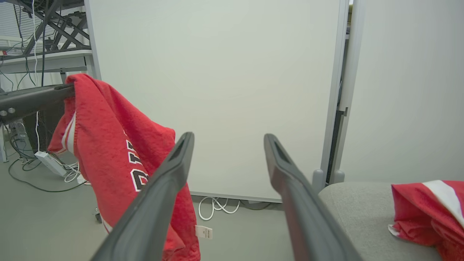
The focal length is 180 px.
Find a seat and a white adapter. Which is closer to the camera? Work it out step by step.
Seat: at (358, 201), depth ≈ 38.9 cm
White adapter: at (44, 157), depth ≈ 102.1 cm
Compare the depths: 38.9 < 102.1
Closer to the camera: seat
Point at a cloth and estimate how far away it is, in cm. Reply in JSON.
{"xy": [120, 144], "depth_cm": 18.0}
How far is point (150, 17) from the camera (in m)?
0.680
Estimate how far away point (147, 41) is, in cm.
70.9
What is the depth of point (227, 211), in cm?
85.8
